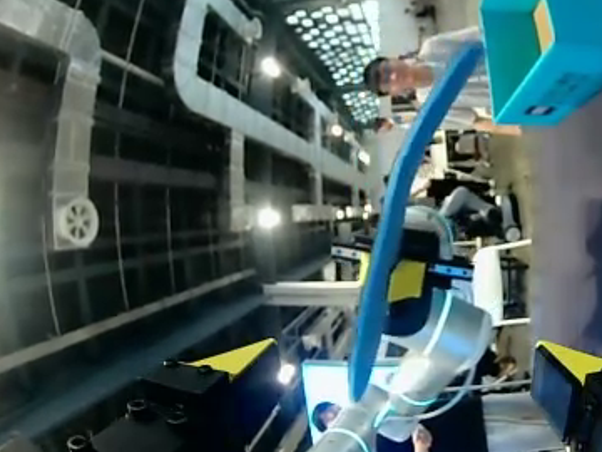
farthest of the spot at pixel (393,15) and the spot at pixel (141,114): The spot at pixel (393,15).
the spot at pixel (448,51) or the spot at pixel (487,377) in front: The spot at pixel (448,51).
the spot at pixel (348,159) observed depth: 23.7 ft.
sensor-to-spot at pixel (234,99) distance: 19.9 ft.
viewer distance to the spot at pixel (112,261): 13.6 ft.
